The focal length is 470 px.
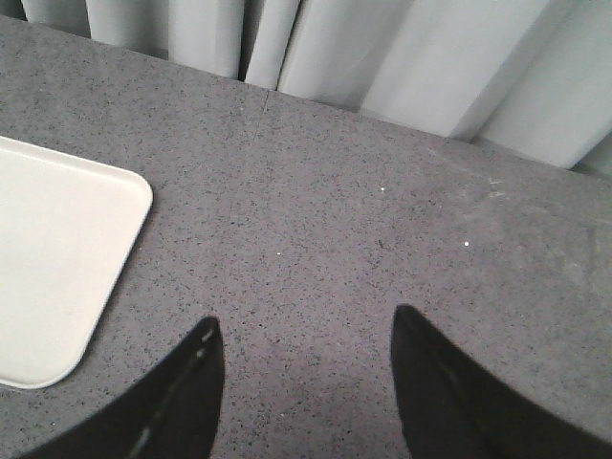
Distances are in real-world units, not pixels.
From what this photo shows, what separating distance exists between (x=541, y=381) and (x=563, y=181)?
0.934 ft

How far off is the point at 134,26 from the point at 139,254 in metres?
0.31

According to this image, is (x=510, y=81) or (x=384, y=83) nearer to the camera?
(x=510, y=81)

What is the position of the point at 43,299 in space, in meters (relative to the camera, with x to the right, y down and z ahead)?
(-0.223, 0.070, 0.408)

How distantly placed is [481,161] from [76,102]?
19.54 inches

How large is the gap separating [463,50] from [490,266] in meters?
0.24

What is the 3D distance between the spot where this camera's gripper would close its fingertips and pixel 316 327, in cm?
33.9

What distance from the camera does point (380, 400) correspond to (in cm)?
42.3

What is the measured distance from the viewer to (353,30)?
54.1 cm

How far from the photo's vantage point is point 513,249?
21.52 inches

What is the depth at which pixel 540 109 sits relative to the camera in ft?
1.98

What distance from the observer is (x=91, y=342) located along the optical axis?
1.311 feet

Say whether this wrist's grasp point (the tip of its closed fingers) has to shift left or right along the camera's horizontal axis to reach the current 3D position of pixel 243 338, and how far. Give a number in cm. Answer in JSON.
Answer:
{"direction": "left", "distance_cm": 5.7}

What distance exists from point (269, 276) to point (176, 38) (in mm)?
331

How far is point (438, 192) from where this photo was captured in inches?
22.47

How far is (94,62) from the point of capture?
0.57 meters

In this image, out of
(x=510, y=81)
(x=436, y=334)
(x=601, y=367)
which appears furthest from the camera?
(x=510, y=81)

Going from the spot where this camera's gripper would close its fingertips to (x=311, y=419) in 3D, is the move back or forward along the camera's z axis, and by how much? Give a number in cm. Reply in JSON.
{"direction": "forward", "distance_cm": 28.6}

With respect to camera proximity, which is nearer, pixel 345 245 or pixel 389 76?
pixel 345 245

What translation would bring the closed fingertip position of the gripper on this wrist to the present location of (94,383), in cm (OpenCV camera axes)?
(-17.1, 10.1, 26.6)

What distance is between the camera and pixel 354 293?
1.559 feet

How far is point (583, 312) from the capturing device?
1.698ft

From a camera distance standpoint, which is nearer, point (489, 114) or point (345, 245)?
point (345, 245)

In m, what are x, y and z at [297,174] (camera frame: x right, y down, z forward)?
(-0.006, -0.051, 0.543)

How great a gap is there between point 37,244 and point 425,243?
390mm

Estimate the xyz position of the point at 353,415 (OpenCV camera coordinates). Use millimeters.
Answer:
(44, 171, 411)

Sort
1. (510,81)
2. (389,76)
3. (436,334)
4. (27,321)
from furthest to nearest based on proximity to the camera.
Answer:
(389,76)
(510,81)
(27,321)
(436,334)
